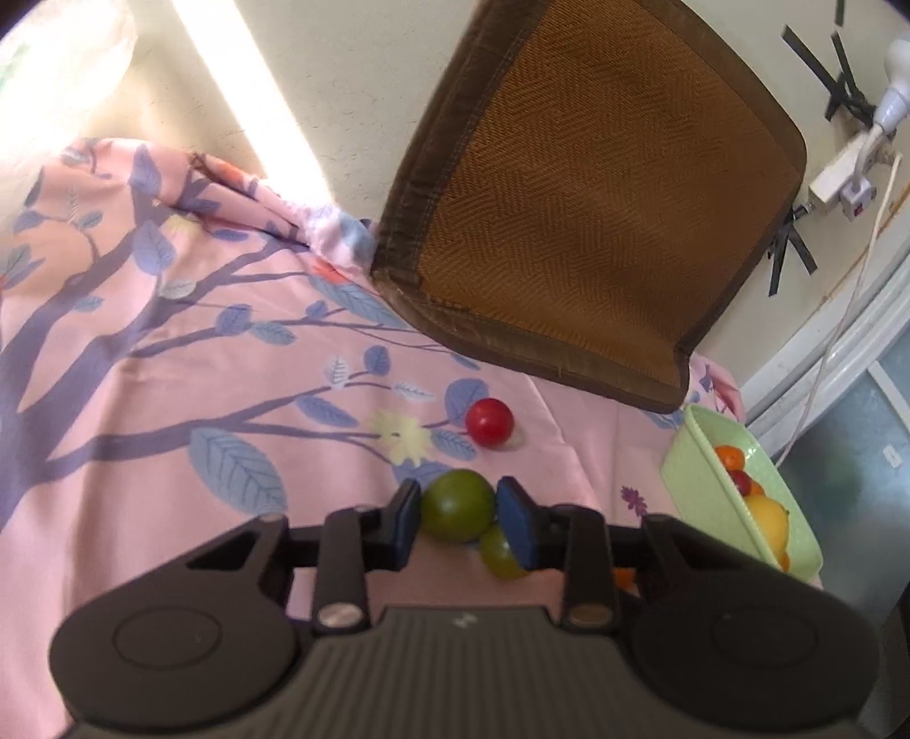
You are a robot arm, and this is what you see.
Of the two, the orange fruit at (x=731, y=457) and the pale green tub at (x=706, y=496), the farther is the orange fruit.
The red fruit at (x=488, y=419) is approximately 2.5 centimeters in width.
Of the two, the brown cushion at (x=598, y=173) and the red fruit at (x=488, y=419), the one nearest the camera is the red fruit.
